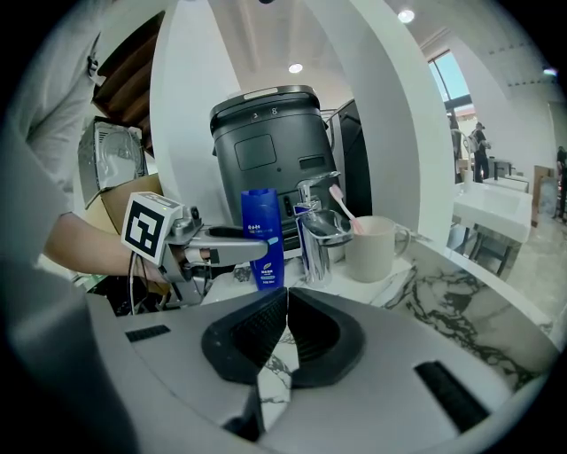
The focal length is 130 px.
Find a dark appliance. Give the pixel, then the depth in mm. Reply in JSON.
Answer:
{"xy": [267, 142], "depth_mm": 488}

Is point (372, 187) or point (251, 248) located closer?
point (251, 248)

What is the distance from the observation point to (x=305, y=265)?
8.88 inches

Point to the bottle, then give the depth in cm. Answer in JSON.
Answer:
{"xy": [263, 237], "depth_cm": 18.1}

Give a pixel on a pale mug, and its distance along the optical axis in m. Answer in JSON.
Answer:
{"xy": [372, 248], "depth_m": 0.178}

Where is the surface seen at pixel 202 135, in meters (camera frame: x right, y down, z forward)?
(-0.518, -0.545, 0.658)

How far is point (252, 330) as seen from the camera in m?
0.06

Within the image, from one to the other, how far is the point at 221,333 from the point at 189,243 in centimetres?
12.8

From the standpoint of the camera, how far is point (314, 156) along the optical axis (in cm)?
52.7

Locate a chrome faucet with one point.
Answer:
[316, 231]

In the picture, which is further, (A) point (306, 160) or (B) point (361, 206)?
(B) point (361, 206)

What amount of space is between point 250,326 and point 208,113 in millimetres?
1220

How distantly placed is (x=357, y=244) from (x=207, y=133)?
1042 mm

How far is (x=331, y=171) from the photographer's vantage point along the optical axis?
22.25 inches

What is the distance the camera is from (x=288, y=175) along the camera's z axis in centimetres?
53.2

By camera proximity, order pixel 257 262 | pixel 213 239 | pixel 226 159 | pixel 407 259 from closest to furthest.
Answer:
pixel 213 239, pixel 257 262, pixel 407 259, pixel 226 159

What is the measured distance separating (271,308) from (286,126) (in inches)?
23.75

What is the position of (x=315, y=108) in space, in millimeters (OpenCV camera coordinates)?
(132, -520, 491)

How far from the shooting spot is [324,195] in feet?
1.89

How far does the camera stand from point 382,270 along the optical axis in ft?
0.62

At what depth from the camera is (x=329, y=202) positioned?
0.59 m
